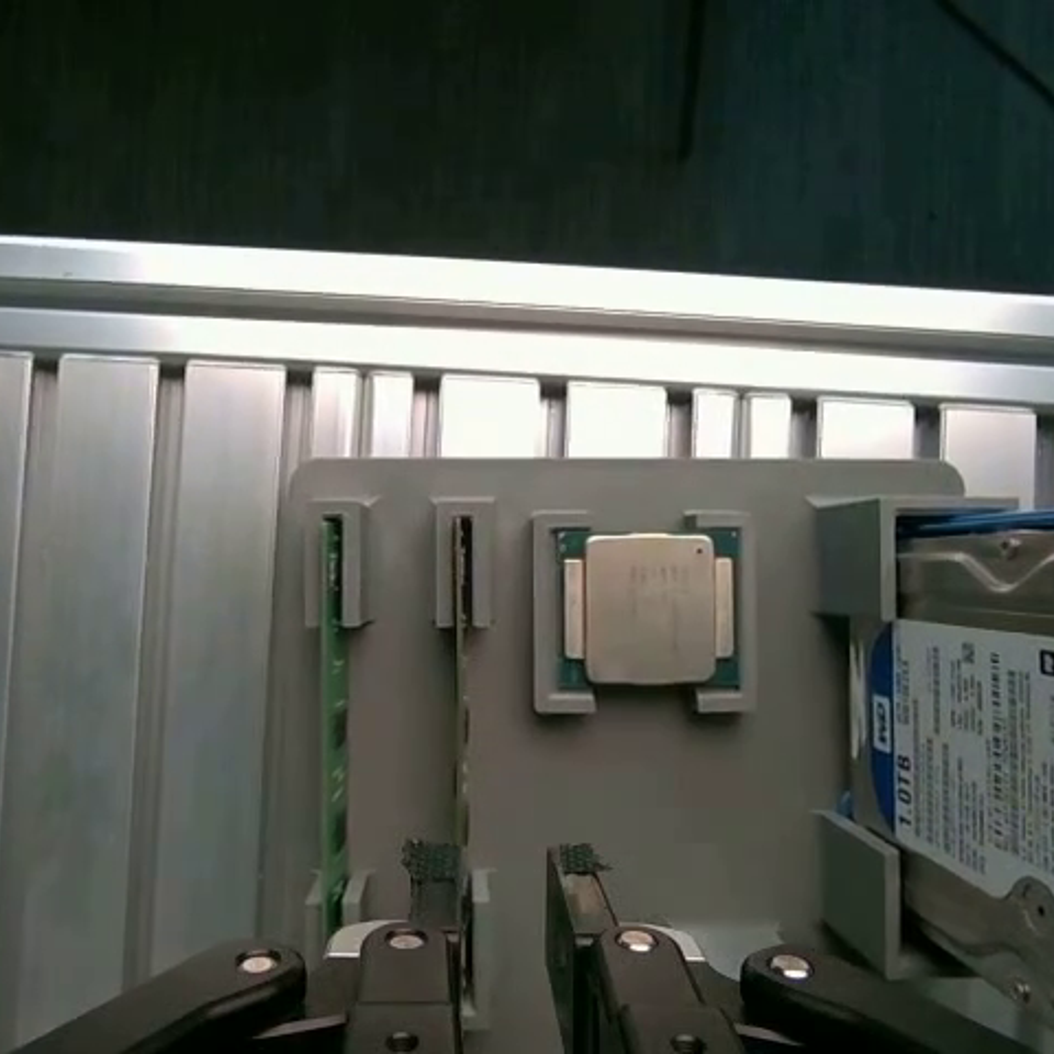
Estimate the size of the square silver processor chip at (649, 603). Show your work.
Real size ≈ 4.3 cm
Opposite edges: (649, 534), (649, 684)
Apparent size = 684 − 534 = 150 px
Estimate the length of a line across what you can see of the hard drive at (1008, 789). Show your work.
Real size ≈ 10.6 cm
Opposite edges: (1008, 514), (1008, 993)
Apparent size = 993 − 514 = 479 px
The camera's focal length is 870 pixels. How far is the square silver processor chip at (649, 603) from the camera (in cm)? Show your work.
Distance from the camera = focal length × real size / apparent size = 870 × 4.3 / 150 = 24.9 cm
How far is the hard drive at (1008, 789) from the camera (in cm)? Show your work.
Distance from the camera = focal length × real size / apparent size = 870 × 10.6 / 479 = 19.3 cm
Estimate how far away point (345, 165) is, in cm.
113.7
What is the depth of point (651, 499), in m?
0.26
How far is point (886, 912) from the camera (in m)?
0.22
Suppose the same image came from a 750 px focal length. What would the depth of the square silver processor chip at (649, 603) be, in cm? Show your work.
Distance from the camera = focal length × real size / apparent size = 750 × 4.3 / 150 = 21.5 cm
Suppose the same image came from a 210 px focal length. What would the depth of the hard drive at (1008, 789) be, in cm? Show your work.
Distance from the camera = focal length × real size / apparent size = 210 × 10.6 / 479 = 4.6 cm
